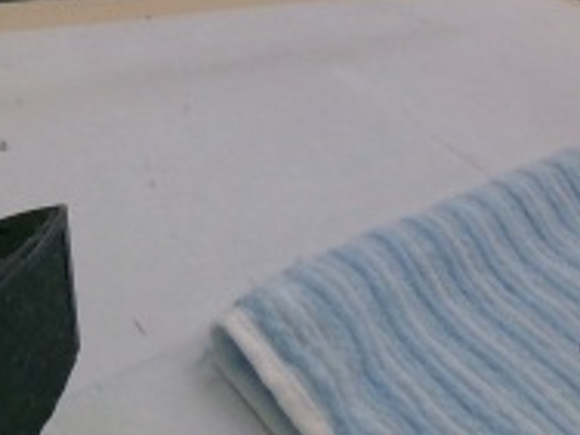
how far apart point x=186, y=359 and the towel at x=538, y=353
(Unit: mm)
117 mm
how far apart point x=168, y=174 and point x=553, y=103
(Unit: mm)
255 mm
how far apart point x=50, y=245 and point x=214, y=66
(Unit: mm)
266 mm
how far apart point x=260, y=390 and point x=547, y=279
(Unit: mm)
131 mm
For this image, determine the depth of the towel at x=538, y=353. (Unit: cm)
22.5 cm
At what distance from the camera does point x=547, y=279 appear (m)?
0.259 m
